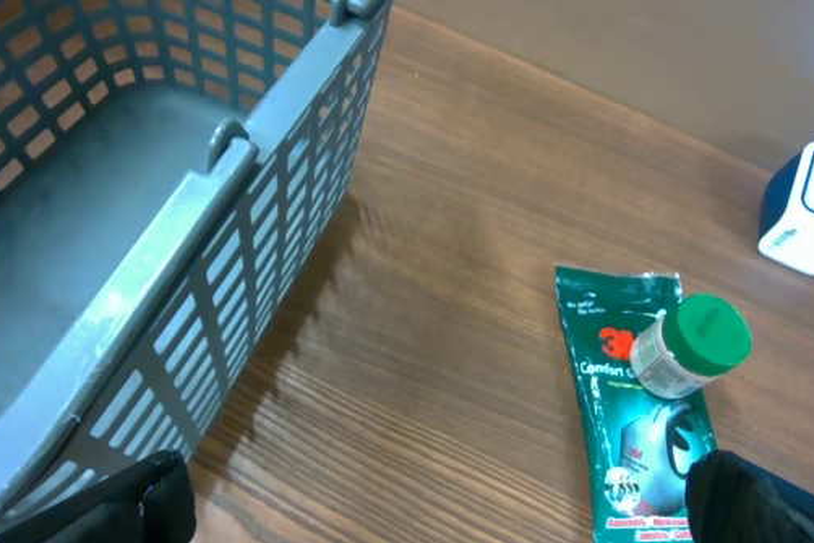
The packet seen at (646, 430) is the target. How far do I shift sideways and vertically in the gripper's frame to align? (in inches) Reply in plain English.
Go 6.7in to the right and 9.2in down.
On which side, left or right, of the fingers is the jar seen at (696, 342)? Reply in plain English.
The answer is right.
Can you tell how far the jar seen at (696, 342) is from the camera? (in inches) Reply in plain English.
Approximately 16.3in.
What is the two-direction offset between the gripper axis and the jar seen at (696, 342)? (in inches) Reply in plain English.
Shift 7.7in to the right and 5.7in down.
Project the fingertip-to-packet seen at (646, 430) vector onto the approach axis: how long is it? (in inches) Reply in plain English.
Approximately 11.1in.
